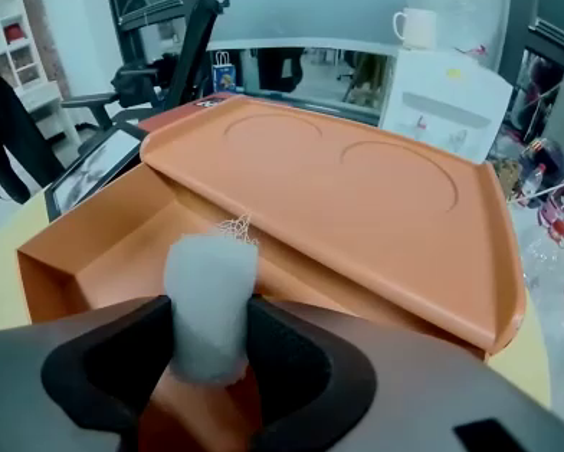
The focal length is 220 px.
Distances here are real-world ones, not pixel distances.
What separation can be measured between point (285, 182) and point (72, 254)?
17.1 centimetres

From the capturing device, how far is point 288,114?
0.608ft

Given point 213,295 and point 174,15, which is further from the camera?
point 174,15

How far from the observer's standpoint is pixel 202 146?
0.151 m

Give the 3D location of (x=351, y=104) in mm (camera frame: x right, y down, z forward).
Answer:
(450, -698, 1202)

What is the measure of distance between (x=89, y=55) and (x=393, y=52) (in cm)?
222.2

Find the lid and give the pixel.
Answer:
(377, 186)

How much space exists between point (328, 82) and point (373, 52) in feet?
1.075

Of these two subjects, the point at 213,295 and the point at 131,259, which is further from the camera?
the point at 131,259

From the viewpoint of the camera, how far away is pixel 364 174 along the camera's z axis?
0.437 ft

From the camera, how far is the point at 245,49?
1.088 m

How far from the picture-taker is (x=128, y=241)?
15.8 centimetres

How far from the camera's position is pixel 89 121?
172.6cm

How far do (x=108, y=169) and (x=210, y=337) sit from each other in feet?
0.661

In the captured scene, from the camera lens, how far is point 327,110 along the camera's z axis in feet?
3.858

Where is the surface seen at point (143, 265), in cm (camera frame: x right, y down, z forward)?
(-10.5, 3.5, 14.7)

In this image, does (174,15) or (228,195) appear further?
(174,15)

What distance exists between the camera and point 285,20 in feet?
2.855
